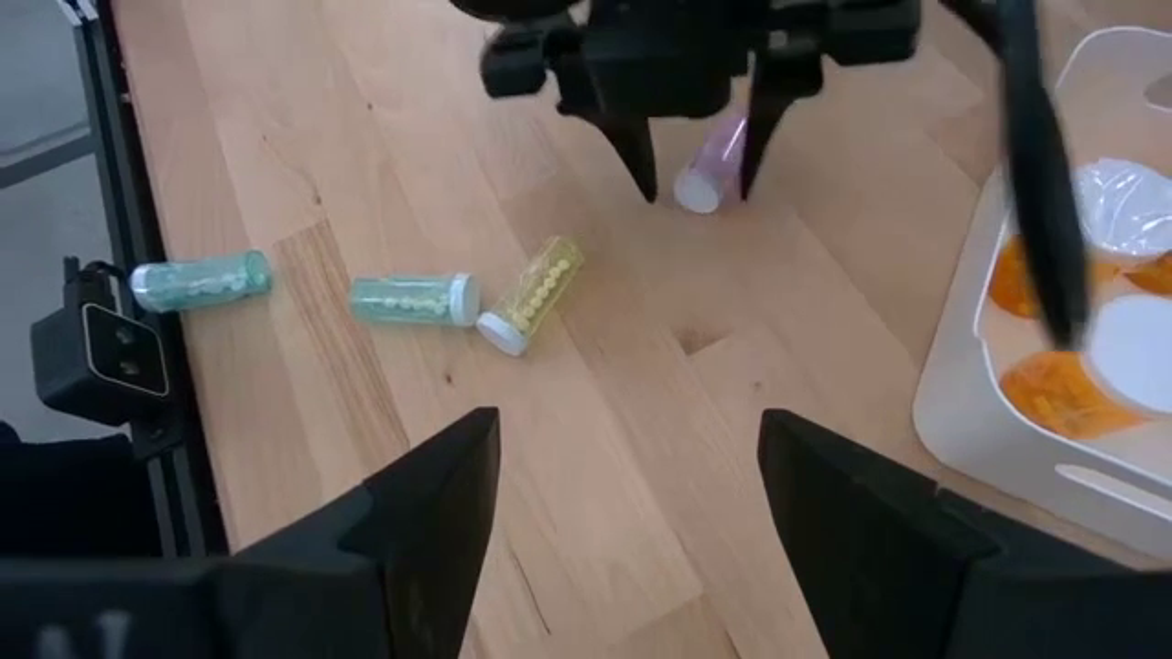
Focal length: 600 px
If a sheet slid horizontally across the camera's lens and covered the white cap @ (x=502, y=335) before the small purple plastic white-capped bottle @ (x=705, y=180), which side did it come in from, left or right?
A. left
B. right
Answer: A
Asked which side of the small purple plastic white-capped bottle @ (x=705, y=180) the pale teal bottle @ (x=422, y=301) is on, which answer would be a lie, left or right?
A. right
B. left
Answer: A
